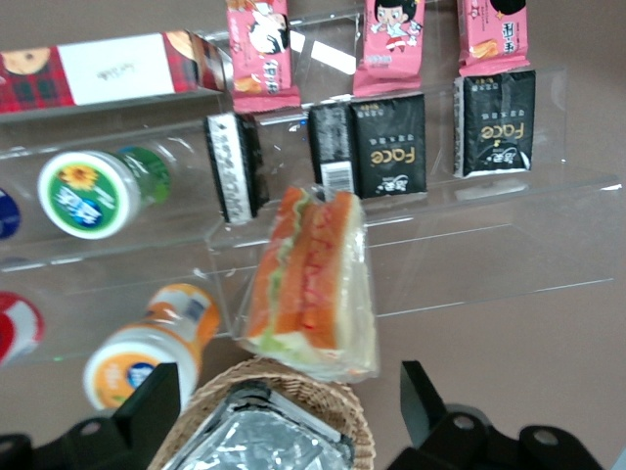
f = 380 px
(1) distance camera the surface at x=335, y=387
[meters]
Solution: The depth is 0.422 meters.
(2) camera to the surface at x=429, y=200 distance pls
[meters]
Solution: It's roughly 0.296 meters from the lens.
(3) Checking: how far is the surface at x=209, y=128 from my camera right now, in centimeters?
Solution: 25.1 centimeters from the camera.
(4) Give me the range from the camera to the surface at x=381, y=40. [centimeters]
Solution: 30.7 centimeters.
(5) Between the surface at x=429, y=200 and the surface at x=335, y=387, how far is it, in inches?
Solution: It comes to 9.6 inches.
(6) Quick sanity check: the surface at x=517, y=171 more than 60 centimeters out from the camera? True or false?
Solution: False
